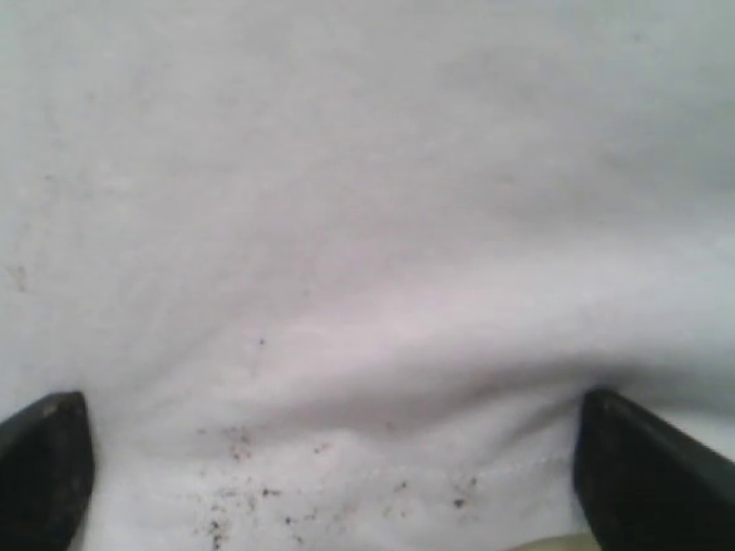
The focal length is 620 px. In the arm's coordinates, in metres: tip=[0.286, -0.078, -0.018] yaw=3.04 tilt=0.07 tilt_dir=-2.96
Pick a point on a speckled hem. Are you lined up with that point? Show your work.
Speckled hem: pixel (334, 491)
Going straight down, the gripper lands at: (339, 438)
Offset right in the image ≈ -0.001 m
Offset up in the image ≈ -0.008 m
Image right, in the arm's axes = (cos(yaw), sin(yaw)) = (cos(3.04), sin(3.04)) = (-0.995, 0.101)
Image up, in the arm's axes = (-sin(yaw), cos(yaw)) = (-0.101, -0.995)
Move = offset right * image right + offset up * image up = -0.001 * (-0.995, 0.101) + (-0.008) * (-0.101, -0.995) = (0.002, 0.008) m
Target = tip + move = (0.286, -0.078) + (0.002, 0.008) = (0.288, -0.070) m
Distance to move = sqrt(0.002^2 + 0.008^2) = 0.008 m
Lined up (within 0.02 m)? 0.008 < 0.02, so yes
